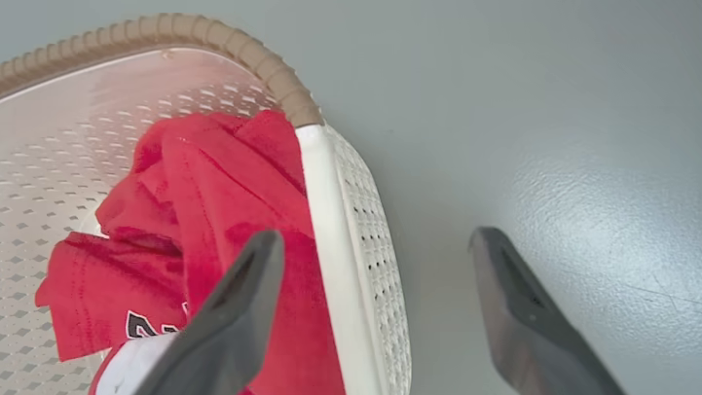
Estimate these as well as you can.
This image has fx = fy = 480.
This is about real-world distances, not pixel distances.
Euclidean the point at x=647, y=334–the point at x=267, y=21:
30.1 cm
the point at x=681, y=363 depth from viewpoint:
24.0 cm
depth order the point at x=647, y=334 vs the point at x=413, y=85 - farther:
The point at x=413, y=85
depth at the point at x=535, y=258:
26.6 cm
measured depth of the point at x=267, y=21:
33.1 cm
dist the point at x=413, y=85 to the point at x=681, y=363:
21.1 cm
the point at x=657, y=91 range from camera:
24.9 cm
